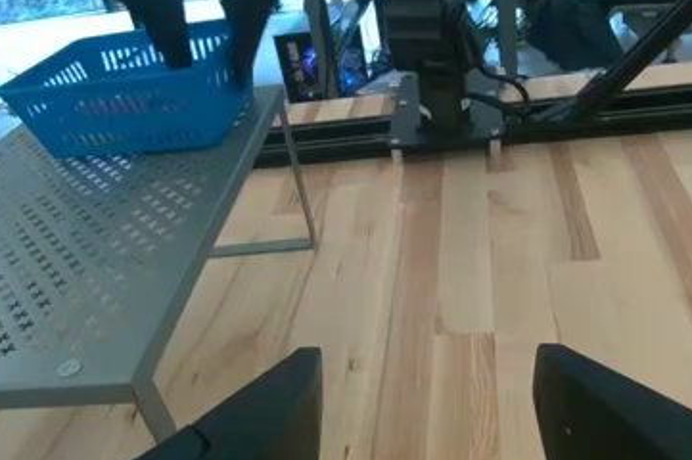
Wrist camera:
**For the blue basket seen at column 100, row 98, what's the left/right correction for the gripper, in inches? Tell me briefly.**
Just about 7.5 inches to the left.

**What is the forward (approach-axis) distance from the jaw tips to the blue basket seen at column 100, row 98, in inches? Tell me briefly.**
The blue basket seen at column 100, row 98: 12.3 inches.

